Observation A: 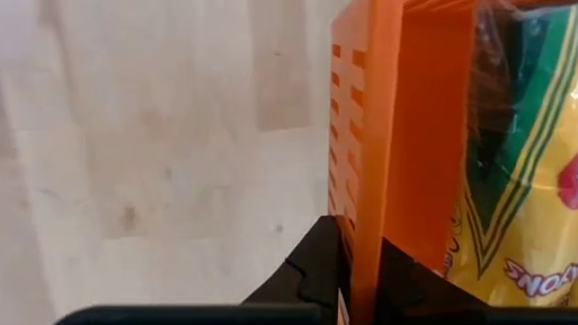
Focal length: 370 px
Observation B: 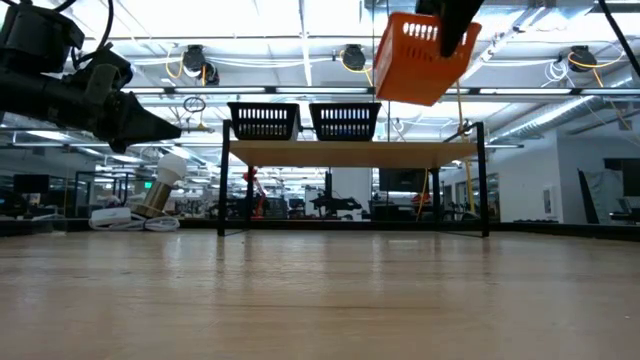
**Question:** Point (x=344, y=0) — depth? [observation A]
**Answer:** 31.1 cm

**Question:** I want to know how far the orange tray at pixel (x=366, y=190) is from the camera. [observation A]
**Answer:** 6.4 cm

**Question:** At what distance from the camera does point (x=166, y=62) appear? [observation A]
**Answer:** 29.1 cm

